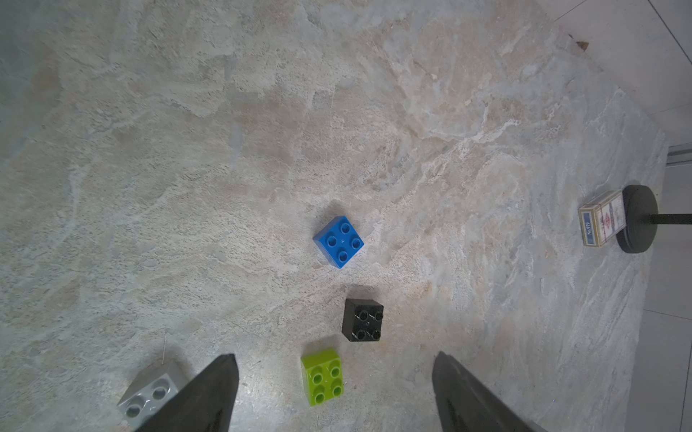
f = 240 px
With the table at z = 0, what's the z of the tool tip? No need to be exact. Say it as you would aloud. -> five inches
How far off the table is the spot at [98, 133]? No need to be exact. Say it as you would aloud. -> zero inches
